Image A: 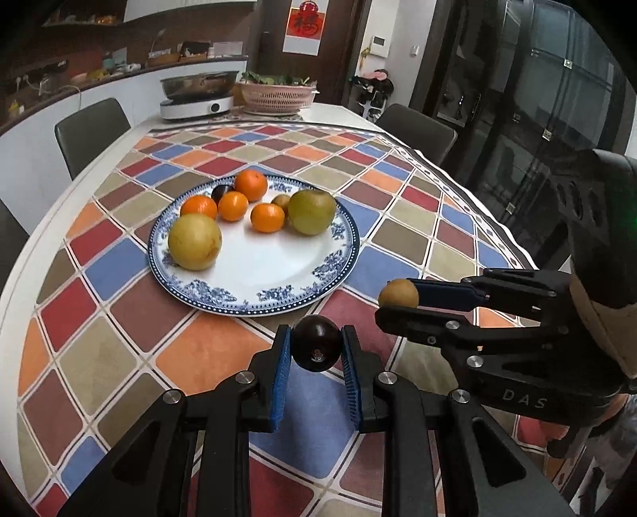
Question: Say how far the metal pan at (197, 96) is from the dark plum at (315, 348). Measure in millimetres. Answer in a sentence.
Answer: I'd say 762mm.

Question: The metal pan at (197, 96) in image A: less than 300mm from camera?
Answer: No

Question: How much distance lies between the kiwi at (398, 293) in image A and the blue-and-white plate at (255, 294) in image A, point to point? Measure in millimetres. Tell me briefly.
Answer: 107mm

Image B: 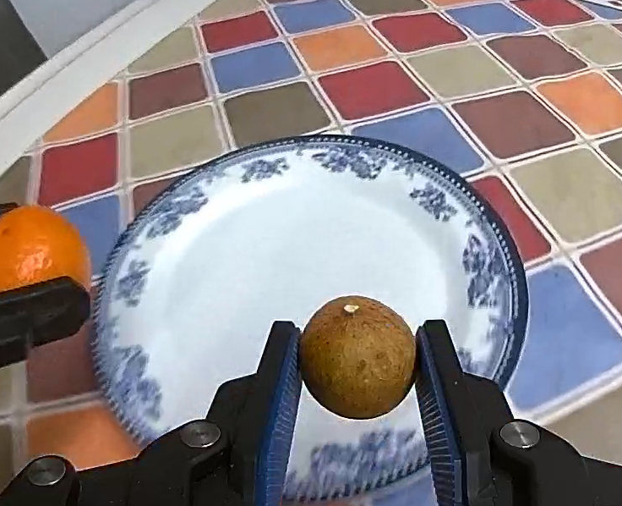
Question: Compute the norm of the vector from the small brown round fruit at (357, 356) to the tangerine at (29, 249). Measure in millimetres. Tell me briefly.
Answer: roughly 96mm

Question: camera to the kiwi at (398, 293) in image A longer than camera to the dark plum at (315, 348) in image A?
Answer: Yes

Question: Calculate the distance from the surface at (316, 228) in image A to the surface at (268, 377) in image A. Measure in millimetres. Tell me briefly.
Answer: ~177mm

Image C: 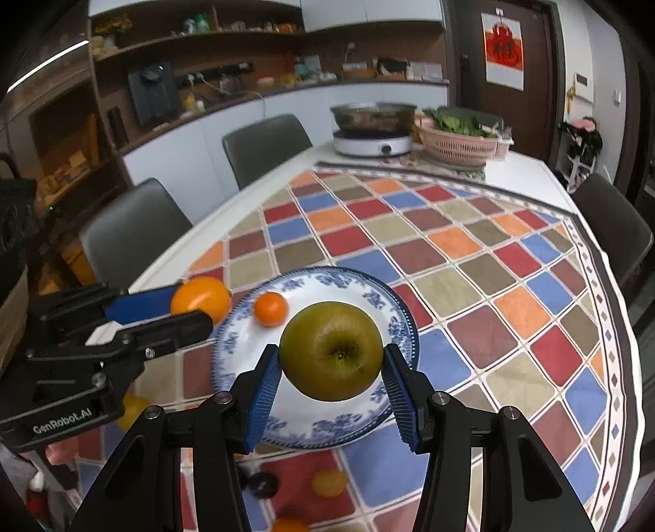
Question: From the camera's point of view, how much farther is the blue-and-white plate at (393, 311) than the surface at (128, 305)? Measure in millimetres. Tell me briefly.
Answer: About 148mm.

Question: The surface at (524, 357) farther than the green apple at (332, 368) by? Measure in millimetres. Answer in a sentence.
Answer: The gap is 106mm.

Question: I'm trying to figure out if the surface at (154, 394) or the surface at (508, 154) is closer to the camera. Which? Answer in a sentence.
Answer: The closer one is the surface at (154, 394).

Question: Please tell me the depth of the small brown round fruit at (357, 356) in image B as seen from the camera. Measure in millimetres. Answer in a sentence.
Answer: I'd estimate 105mm.

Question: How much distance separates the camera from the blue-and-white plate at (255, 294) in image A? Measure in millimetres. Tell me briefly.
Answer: 186mm, roughly.

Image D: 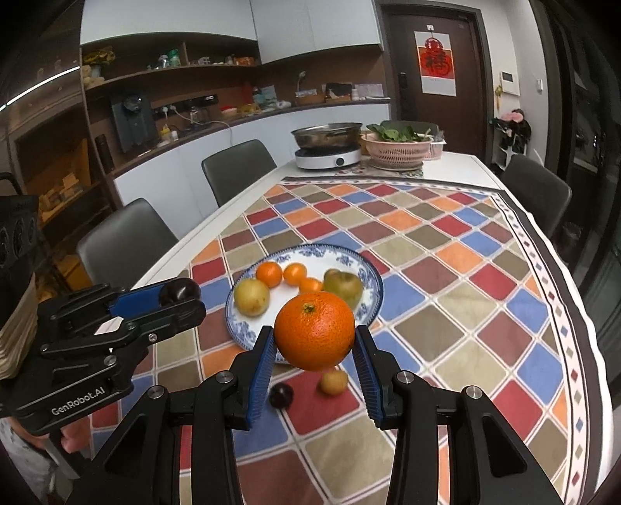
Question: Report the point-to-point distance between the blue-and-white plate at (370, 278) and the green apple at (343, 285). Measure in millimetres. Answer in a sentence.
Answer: That's roughly 64mm.

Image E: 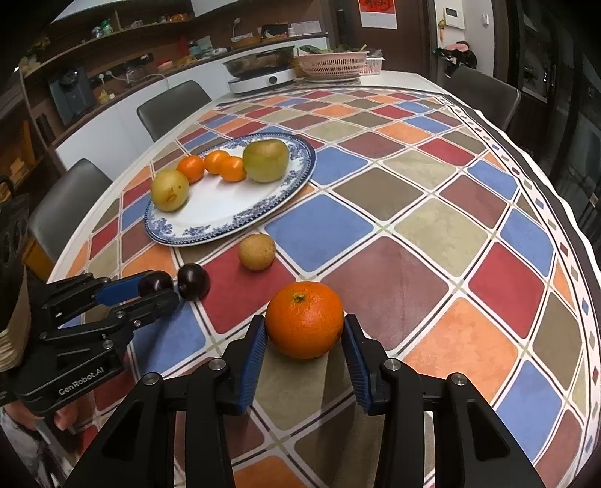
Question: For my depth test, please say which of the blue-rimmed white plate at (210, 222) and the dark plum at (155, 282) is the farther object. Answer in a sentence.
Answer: The blue-rimmed white plate is the more distant one.

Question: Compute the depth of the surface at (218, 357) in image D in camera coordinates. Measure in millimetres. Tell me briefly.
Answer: Depth: 268mm.

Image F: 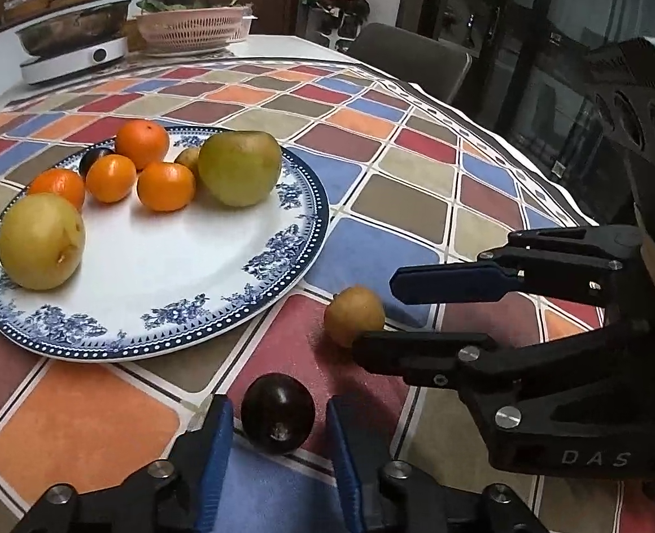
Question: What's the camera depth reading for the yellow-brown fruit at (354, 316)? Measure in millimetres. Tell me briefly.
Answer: Estimated at 136mm.

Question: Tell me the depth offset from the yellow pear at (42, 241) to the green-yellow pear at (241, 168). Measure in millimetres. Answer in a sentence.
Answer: The green-yellow pear at (241, 168) is 65mm farther back.

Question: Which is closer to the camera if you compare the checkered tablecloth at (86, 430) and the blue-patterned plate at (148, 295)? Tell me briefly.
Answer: the checkered tablecloth

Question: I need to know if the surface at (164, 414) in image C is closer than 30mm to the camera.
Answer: No

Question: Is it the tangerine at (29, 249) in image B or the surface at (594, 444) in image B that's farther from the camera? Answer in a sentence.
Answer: The surface at (594, 444) in image B is farther.

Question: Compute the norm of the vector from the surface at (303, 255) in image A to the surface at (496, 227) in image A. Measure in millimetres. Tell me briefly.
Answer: About 406mm.

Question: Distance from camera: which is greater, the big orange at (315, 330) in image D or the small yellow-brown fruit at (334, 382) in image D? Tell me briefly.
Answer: Looks like the small yellow-brown fruit.

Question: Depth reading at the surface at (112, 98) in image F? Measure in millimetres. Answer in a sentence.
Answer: The depth is 362mm.

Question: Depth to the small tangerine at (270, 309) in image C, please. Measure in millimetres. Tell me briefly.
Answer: About 264mm.

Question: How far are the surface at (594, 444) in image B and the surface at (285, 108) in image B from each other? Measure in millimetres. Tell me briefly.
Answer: Estimated: 296mm.

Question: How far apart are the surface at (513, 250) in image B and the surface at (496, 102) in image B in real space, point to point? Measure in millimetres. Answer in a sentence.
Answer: That's roughly 152mm.

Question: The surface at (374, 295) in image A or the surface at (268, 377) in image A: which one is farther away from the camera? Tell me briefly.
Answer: Looks like the surface at (374, 295) in image A.

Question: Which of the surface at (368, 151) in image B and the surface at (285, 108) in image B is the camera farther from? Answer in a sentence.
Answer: It would be the surface at (285, 108) in image B.

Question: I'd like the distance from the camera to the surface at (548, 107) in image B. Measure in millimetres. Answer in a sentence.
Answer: It's roughly 341mm from the lens.

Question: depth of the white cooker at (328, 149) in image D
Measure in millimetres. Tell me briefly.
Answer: 746mm or so.

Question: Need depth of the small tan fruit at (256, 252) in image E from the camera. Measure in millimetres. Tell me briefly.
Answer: 156mm.

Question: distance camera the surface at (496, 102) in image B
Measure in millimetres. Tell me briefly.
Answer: 349mm, roughly.

